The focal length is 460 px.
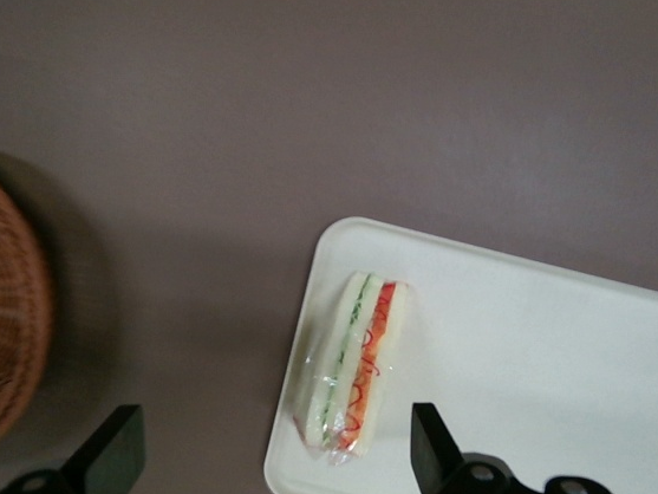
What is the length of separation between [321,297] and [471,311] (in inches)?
5.07

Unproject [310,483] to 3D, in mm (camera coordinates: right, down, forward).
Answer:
(-17, 218, 414)

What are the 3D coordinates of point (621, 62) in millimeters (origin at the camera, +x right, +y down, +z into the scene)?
(234, -147, 362)

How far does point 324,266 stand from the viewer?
394 millimetres

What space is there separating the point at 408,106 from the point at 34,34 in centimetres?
32.4

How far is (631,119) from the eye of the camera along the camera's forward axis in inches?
14.38

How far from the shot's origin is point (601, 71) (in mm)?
364

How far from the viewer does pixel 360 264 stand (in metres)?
0.391

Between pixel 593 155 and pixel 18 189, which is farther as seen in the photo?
pixel 18 189

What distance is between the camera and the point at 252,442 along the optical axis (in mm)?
417

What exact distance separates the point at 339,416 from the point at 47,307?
0.807ft

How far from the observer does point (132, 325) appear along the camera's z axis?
415 mm

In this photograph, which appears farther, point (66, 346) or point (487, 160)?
point (66, 346)

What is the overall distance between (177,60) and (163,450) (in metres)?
0.350

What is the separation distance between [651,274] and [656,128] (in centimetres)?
11.9

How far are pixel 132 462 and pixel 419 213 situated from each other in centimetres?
30.0

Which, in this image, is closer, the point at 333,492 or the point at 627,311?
the point at 627,311

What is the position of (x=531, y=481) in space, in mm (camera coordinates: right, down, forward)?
(180, 209, 397)

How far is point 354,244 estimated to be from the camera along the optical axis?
1.279 ft

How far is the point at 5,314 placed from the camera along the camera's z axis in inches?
16.10

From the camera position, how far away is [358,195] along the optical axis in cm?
38.9
